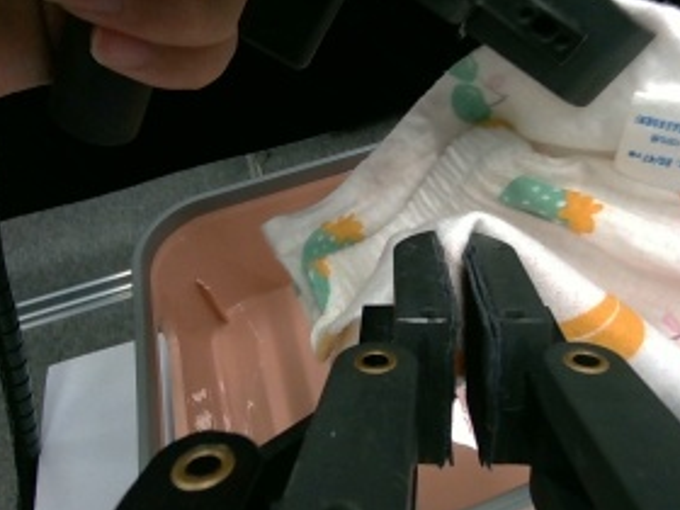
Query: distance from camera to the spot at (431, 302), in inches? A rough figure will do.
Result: ~3 in
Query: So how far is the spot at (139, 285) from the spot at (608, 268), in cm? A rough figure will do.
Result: ~22 cm
